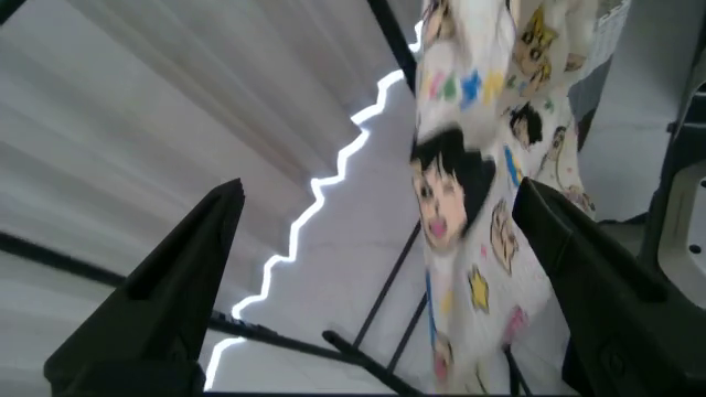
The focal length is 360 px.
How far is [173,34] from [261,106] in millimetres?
344

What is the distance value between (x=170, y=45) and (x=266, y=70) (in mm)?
314

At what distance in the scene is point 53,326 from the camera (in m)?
0.96

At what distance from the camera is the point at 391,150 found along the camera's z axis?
4.811 feet

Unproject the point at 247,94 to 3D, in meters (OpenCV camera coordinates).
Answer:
(-0.337, -0.355, 1.182)

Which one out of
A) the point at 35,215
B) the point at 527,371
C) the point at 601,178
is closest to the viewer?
the point at 527,371

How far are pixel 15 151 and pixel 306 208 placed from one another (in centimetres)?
90.9

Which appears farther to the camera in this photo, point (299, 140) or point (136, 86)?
point (299, 140)

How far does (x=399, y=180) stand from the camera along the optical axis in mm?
1381

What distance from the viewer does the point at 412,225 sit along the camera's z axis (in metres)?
1.27

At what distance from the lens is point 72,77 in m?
0.84

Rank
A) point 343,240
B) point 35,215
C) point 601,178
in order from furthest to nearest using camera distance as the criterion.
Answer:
point 343,240 > point 601,178 > point 35,215

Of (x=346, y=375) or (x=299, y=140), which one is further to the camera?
(x=299, y=140)

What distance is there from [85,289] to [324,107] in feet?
3.23

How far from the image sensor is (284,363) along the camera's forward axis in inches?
48.16

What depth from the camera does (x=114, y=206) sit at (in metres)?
0.99

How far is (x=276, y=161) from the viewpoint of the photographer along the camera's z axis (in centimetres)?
133.6

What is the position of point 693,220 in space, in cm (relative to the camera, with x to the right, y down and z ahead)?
(28.6, 1.5, 29.5)

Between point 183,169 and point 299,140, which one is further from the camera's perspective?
point 299,140

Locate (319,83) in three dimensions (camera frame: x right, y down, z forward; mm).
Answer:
(-116, -455, 1376)

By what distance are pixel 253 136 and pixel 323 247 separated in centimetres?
49.1

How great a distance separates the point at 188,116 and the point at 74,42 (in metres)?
0.31

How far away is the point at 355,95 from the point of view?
1.54 m
